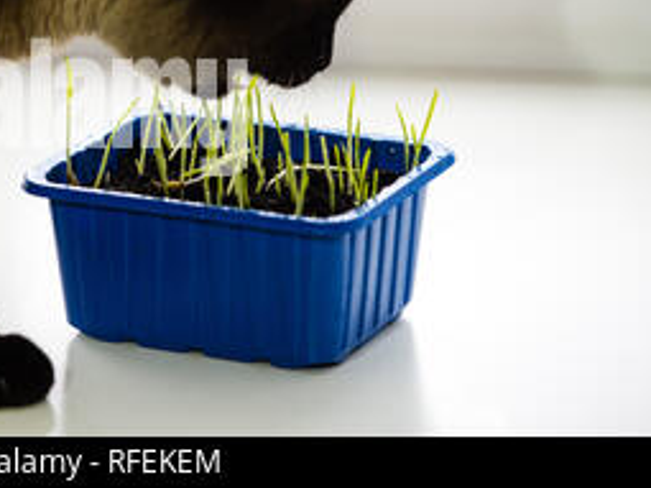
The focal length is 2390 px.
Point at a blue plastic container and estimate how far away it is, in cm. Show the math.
Position in the image: (238, 261)
Endpoints: (59, 256), (412, 266)
Size in the image = √((412 - 59)² + (266 - 256)²) = 353 px
Actual size ≈ 14.3 cm
Distance from the camera = focal length × actual size / size in the image = 2390 × 14.3 / 353 = 96.8 cm
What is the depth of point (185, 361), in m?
0.98
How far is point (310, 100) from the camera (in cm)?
132.9
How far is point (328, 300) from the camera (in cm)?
95.0
